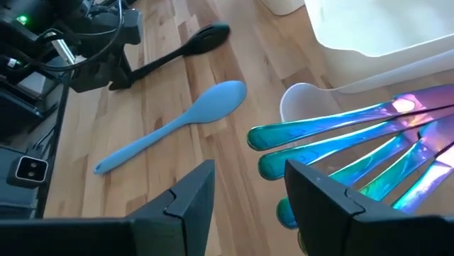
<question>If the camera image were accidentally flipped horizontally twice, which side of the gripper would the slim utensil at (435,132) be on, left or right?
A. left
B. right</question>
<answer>B</answer>
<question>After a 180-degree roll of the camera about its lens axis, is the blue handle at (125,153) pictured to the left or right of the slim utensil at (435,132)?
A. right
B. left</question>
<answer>A</answer>
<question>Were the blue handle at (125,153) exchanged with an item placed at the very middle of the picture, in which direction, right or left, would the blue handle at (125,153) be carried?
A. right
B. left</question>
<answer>A</answer>
